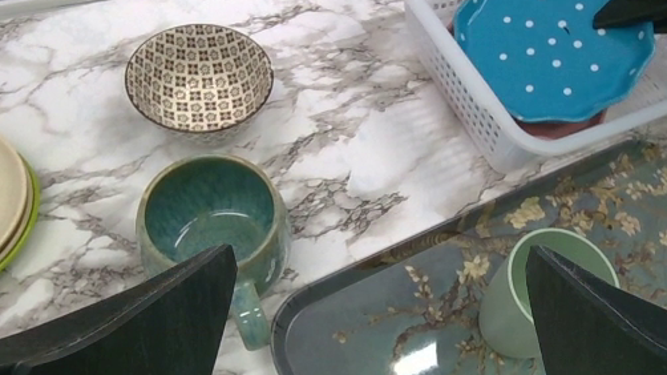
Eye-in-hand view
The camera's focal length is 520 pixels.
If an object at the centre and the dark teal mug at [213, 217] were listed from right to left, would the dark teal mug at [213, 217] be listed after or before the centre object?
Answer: after
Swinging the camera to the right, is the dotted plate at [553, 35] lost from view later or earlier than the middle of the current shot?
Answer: later
